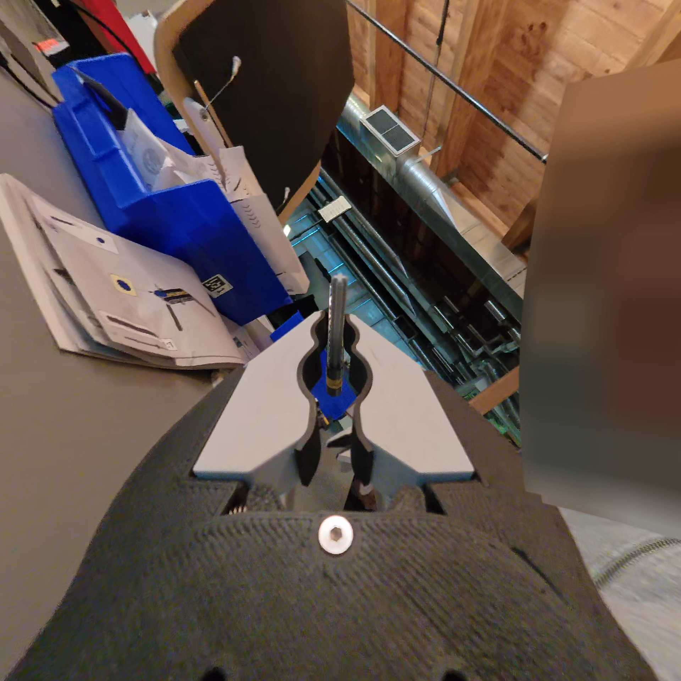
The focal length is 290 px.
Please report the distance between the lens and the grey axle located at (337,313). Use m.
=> About 0.131 meters from the camera.
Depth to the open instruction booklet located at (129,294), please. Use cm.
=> Somewhere near 20.7 centimeters.
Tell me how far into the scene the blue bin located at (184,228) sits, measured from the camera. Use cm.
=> Around 27.5 centimeters.
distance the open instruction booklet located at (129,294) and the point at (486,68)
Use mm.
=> ~3607 millimeters
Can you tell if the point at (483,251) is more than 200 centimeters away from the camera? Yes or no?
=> Yes.
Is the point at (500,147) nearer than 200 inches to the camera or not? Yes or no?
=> Yes.
